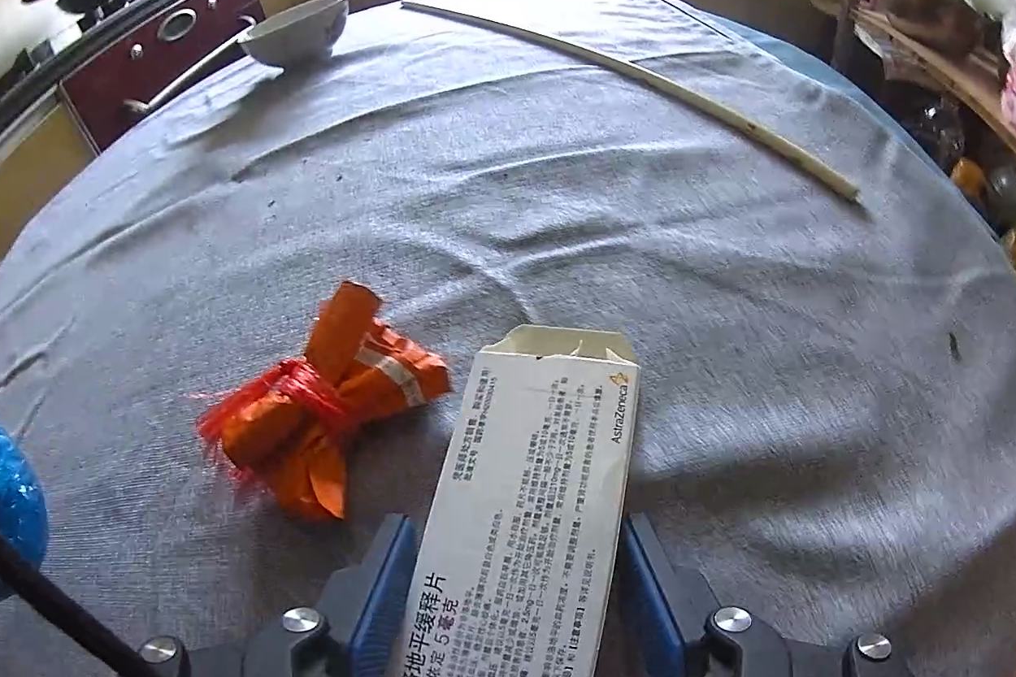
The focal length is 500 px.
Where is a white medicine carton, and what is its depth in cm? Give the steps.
Location: (527, 552)
Edge pixels: (428, 518), (614, 560)
Apparent span = sqrt((614 - 428)**2 + (560 - 518)**2) = 191 px
True span ~ 4.4 cm
Depth = focal length * true span / apparent span = 500 * 4.4 / 191 = 11.5 cm
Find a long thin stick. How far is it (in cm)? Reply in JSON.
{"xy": [649, 80], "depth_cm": 25.6}
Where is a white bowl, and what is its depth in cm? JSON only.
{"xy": [299, 31], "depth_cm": 33.1}
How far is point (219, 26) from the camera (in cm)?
68.2
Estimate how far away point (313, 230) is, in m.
0.217
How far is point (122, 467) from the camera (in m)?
0.162
